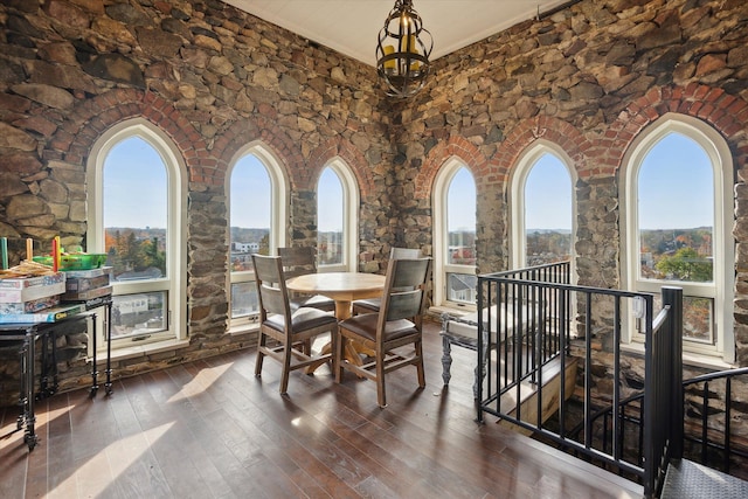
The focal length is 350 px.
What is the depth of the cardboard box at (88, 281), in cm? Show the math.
Opposite edges: (65, 285), (109, 281)
Real size ≈ 30.3 cm
Apparent size = √((109 - 65)² + (285 - 281)²) = 44 px
Depth = focal length · real size / apparent size = 350 · 30.3 / 44 = 241.0 cm
